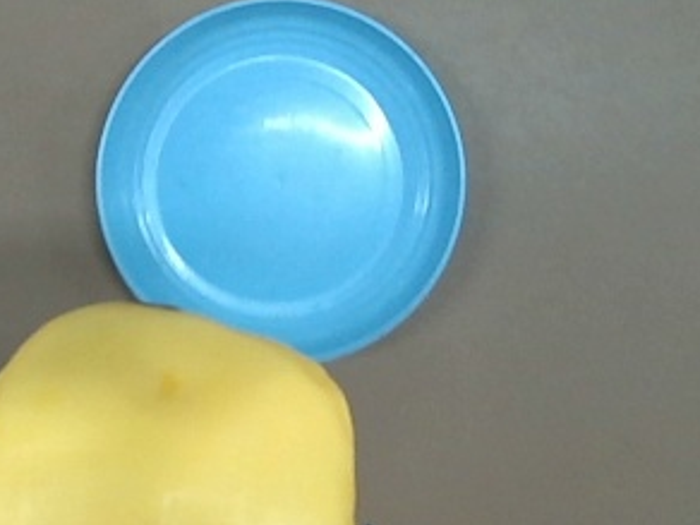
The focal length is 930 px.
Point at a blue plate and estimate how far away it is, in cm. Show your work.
Pixel: (279, 166)
Edge pixels: (110, 109), (458, 225)
Apparent size = √((458 - 110)² + (225 - 109)²) = 367 px
Real size ≈ 19.5 cm
Distance from the camera = focal length · real size / apparent size = 930 · 19.5 / 367 = 49.4 cm
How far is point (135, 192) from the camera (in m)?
0.506
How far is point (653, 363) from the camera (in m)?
0.518
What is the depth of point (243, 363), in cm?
12.7
